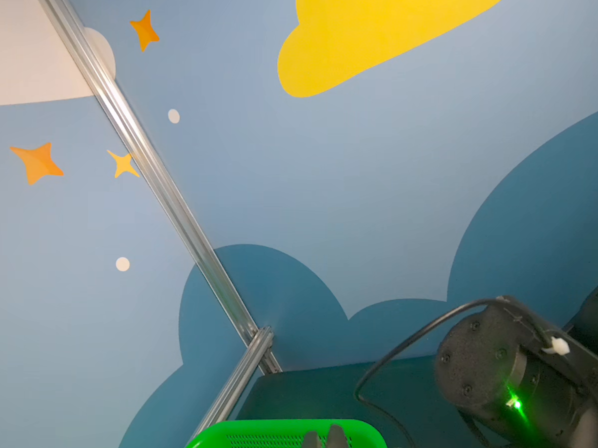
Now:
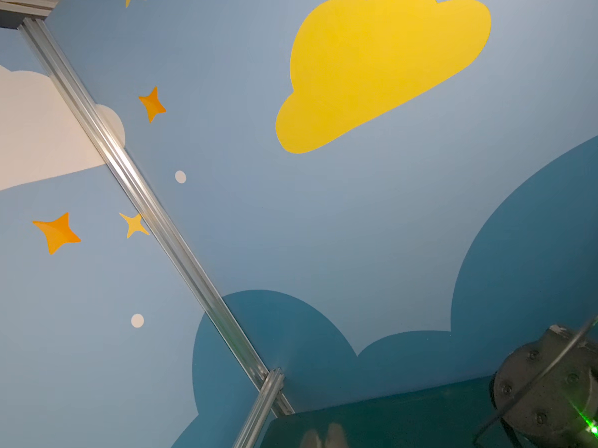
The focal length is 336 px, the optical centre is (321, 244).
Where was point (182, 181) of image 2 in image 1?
[175, 120]
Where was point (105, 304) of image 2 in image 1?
[87, 243]
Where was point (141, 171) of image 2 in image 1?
[133, 108]
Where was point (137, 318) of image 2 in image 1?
[121, 262]
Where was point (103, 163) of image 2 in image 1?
[90, 93]
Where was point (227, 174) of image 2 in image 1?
[223, 116]
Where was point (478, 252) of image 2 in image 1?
[483, 220]
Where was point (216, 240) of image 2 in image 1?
[209, 188]
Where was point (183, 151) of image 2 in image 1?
[177, 87]
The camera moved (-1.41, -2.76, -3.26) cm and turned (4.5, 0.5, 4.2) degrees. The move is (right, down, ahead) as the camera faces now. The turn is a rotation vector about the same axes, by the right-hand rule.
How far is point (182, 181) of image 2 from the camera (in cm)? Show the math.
Match in image 1: (175, 120)
Lens distortion: small, but non-square pixels can throw off triangulation
Depth by eye ~ 69.4 cm
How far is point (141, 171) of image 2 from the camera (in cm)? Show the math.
Match in image 1: (133, 108)
Lens distortion: small, but non-square pixels can throw off triangulation
Depth by eye ~ 70.8 cm
